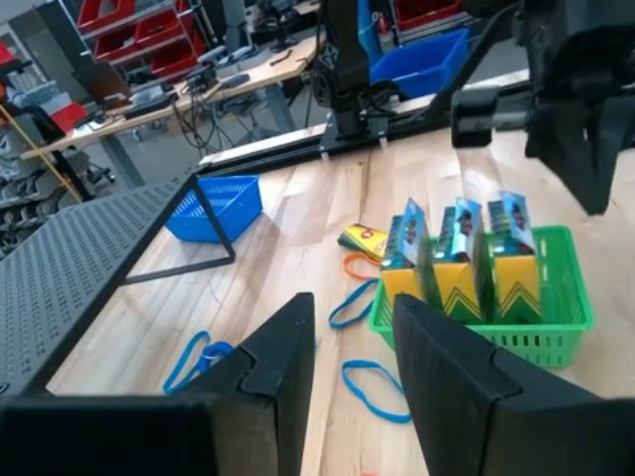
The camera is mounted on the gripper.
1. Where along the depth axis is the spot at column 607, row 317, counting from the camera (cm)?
33.2
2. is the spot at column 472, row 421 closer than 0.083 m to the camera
yep
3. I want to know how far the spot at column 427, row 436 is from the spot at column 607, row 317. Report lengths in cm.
32.4
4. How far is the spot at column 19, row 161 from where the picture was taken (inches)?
102.0
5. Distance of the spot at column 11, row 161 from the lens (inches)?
101.9
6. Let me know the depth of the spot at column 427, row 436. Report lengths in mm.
83
